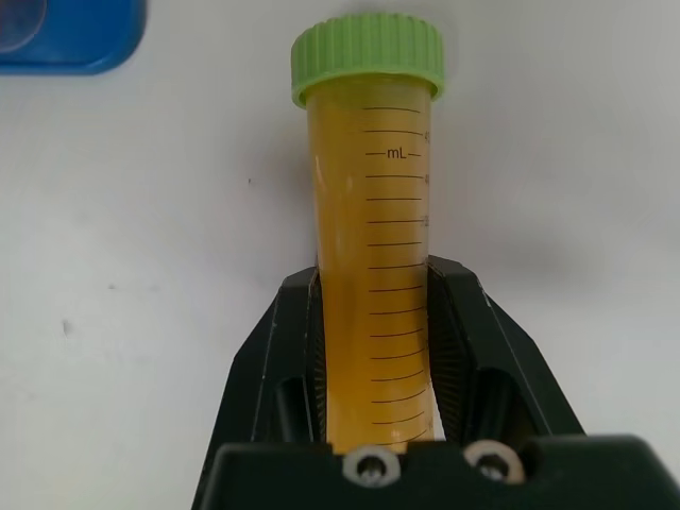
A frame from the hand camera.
Relative to the camera, the surface at 379,130 sits at a depth of 8.5 cm.
The depth gap between the surface at 425,219 and the farther surface at 151,274 is 2.9 cm.
Checking the surface at 378,21 against the surface at 627,284, the farther from the camera turns out to be the surface at 627,284.
The estimated depth of the surface at 241,141 from the camera is 11.6 cm.
The surface at 155,267 appears at a camera distance of 12.1 cm.
The Euclidean distance from the surface at 627,284 to the surface at 155,267 measures 13.4 cm.
The distance of the surface at 379,130 from the surface at 425,219 is about 2.2 cm.
